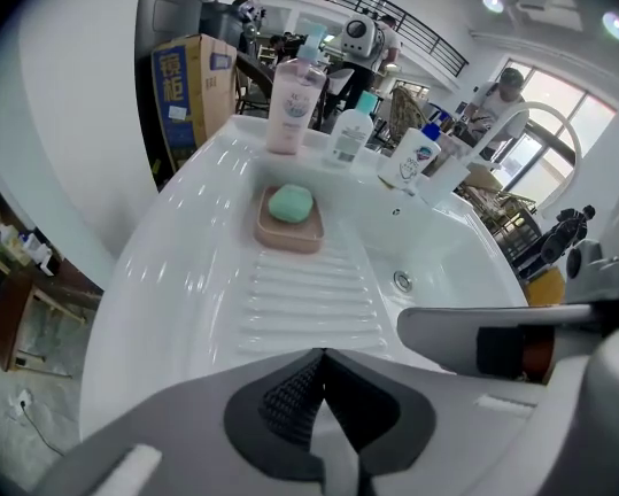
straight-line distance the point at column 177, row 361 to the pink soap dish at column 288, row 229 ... 18.1 centimeters
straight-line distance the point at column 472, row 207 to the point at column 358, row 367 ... 67.6 centimeters
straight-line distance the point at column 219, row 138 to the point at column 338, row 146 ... 19.4 centimeters
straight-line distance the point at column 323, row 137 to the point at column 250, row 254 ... 27.5 centimeters
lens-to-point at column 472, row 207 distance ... 44.4 centimeters
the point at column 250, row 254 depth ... 19.2 centimeters
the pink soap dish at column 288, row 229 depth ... 22.6 centimeters
